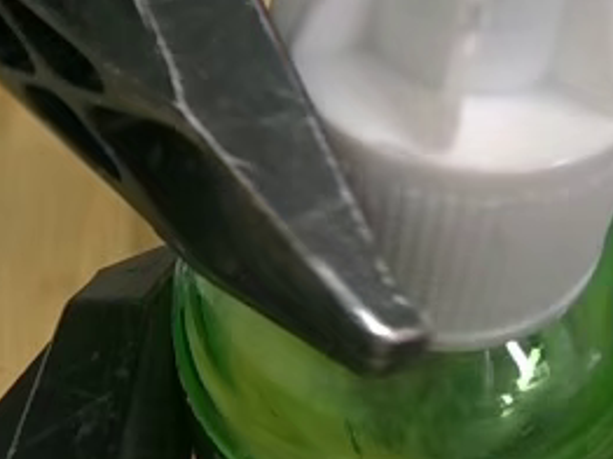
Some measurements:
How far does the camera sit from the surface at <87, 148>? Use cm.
7.1 cm
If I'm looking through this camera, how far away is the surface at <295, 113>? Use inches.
2.4 in
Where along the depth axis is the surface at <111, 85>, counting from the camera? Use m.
0.062 m
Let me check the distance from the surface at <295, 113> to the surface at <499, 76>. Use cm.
1.4 cm
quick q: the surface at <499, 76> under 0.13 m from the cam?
yes
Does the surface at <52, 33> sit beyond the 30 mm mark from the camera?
yes
